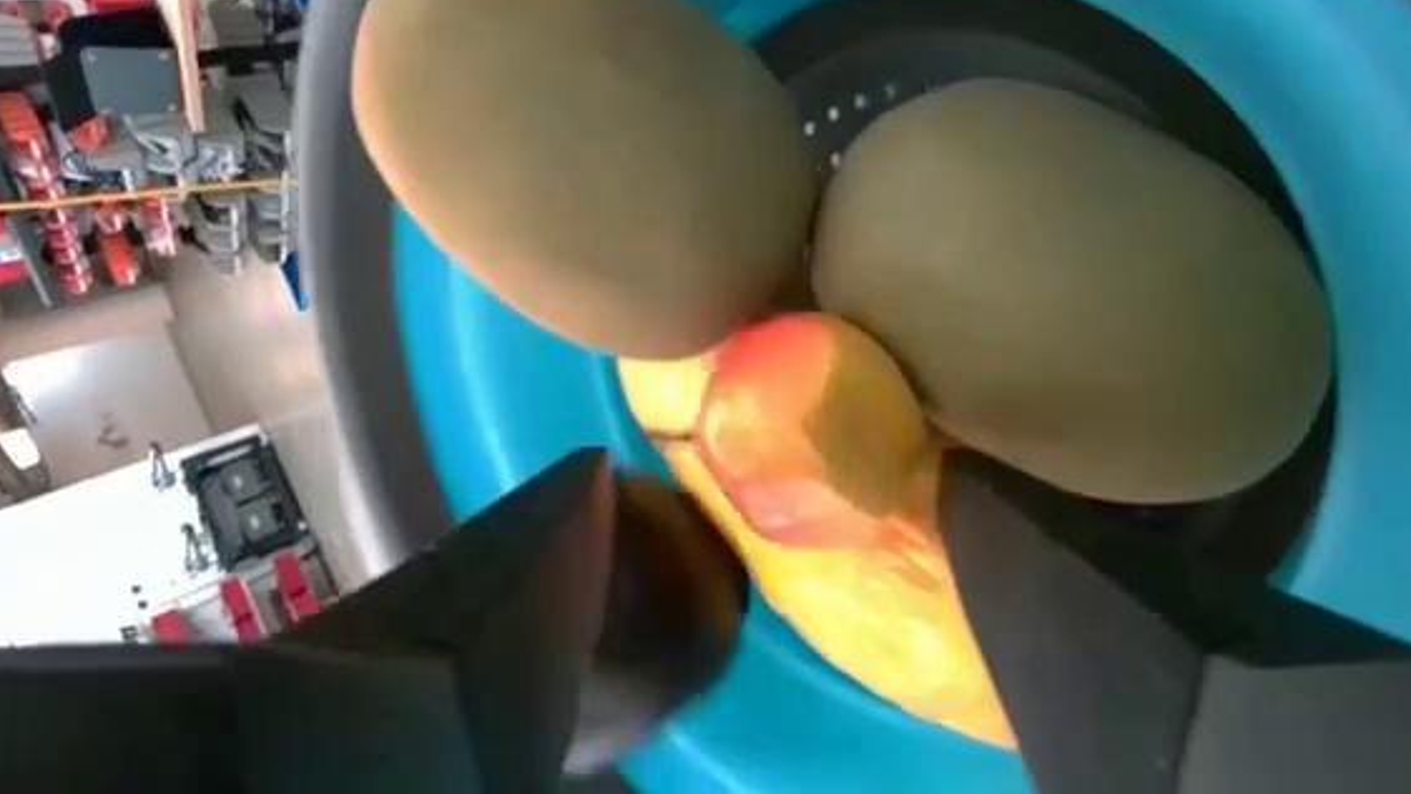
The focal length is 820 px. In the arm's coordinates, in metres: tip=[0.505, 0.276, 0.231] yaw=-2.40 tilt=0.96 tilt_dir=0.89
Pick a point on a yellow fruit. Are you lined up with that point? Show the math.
Yellow fruit: at (839, 506)
Spot straight below the gripper: (782, 491)
Error right in the image ≈ 0.008 m
Error up in the image ≈ 0.001 m
Image right, in the arm's axes = (cos(yaw), sin(yaw)) = (cos(-2.40), sin(-2.40)) = (-0.737, -0.675)
Image up, in the arm's axes = (-sin(yaw), cos(yaw)) = (0.675, -0.737)
Move = error right × image right + error up × image up = 0.008 × (-0.737, -0.675) + 0.001 × (0.675, -0.737) = (-0.005, -0.006) m
Target = tip + move = (0.505, 0.276) + (-0.005, -0.006) = (0.500, 0.270) m
Length of the move = √((-0.005)² + (-0.006)²) = 0.008 m
Lined up (within 0.02 m)? 0.008 < 0.02, so yes
